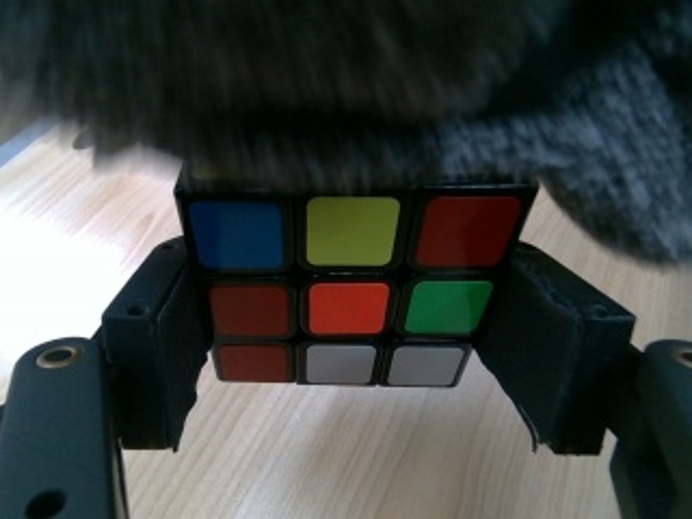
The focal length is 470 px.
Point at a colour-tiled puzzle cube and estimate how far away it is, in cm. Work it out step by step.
Pixel: (344, 293)
Edges: (197, 276), (495, 285)
Span in pixels = sqrt((495 - 197)**2 + (285 - 276)**2) = 298 px
True span ~ 5.8 cm
Distance = focal length * true span / span in pixels = 470 * 5.8 / 298 = 9.1 cm
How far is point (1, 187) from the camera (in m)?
0.425
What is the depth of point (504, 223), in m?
0.083
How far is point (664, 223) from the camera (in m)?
0.086
